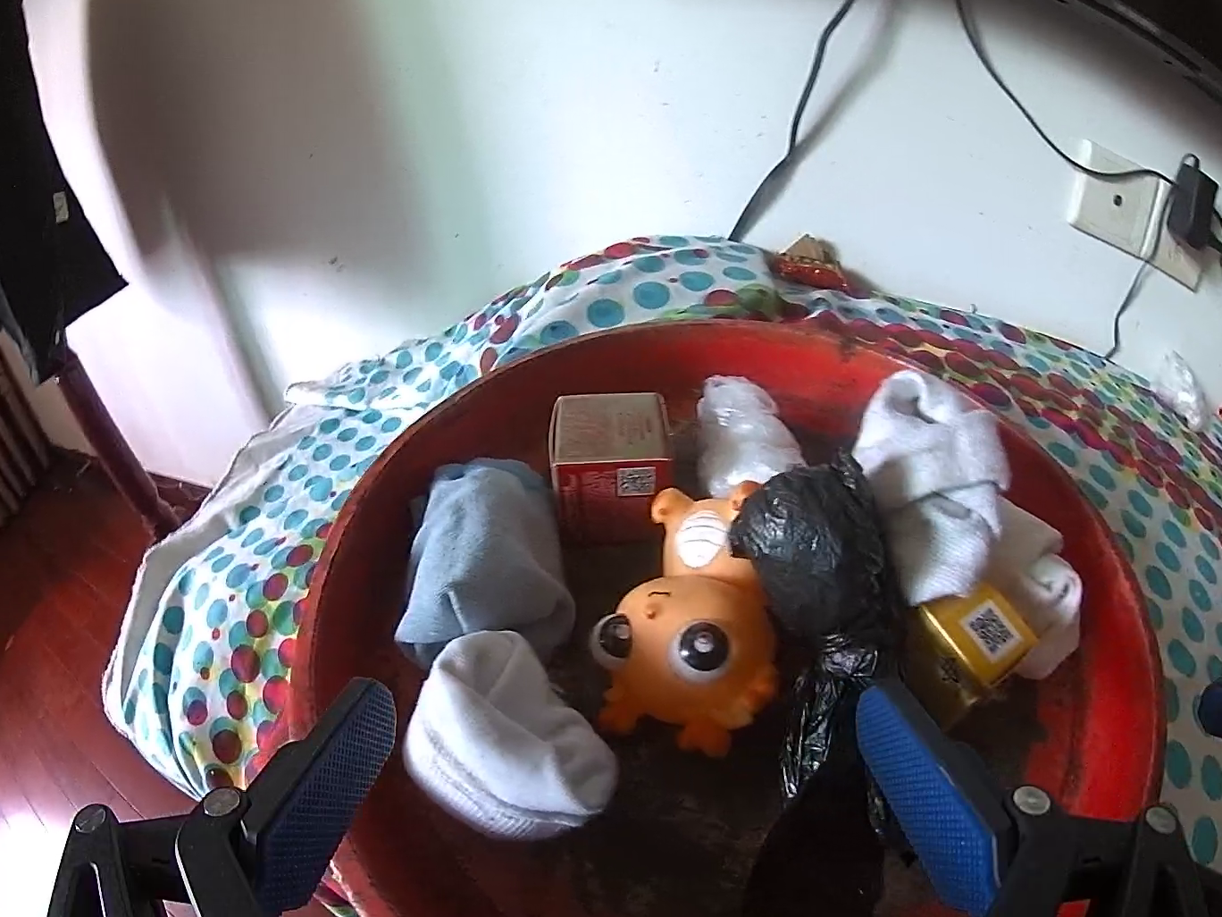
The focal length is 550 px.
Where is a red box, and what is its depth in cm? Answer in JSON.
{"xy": [615, 463], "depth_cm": 19.3}
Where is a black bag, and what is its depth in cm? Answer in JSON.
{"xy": [823, 579], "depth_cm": 13.3}
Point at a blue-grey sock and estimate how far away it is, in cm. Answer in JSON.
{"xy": [484, 562], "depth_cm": 16.3}
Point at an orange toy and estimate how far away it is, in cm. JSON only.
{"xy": [690, 633], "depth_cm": 14.3}
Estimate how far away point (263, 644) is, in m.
0.312
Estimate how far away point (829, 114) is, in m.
0.319
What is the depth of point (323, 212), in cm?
47.7
